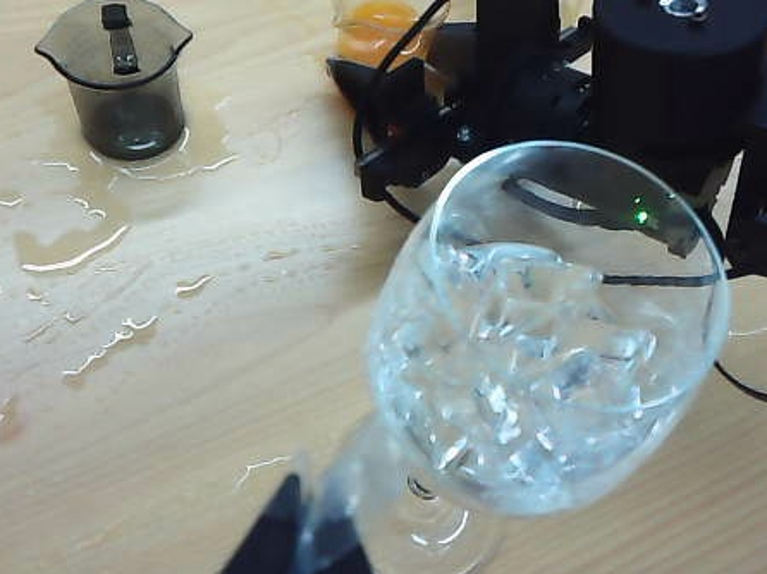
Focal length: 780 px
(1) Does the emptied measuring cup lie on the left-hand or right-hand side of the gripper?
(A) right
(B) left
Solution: B
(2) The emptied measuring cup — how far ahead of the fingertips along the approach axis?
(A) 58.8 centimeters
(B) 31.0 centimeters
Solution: B
